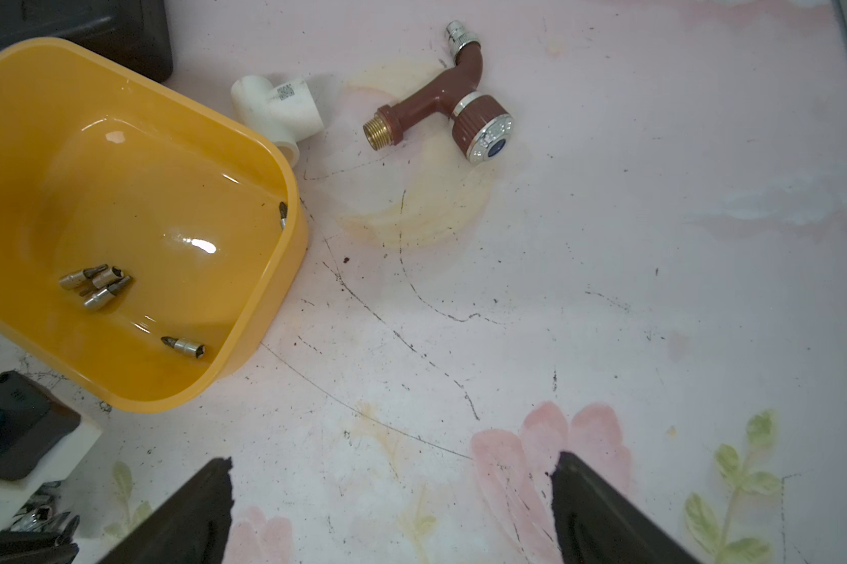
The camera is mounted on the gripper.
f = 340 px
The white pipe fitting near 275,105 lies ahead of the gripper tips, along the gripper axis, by 20.4 centimeters.
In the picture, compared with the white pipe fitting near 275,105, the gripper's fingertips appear lower.
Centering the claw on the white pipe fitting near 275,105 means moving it 8.2 centimeters left and 8.2 centimeters up.
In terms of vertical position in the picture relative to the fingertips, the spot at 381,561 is further down.
